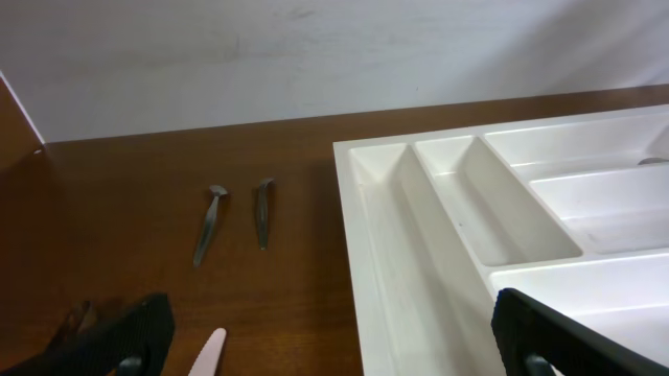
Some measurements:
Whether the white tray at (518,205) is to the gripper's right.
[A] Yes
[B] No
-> A
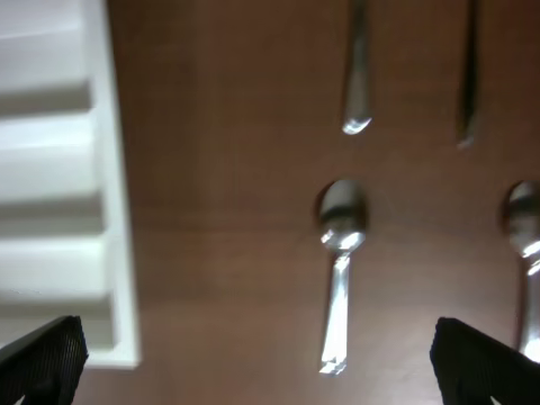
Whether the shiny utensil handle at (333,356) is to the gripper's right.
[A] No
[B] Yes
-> B
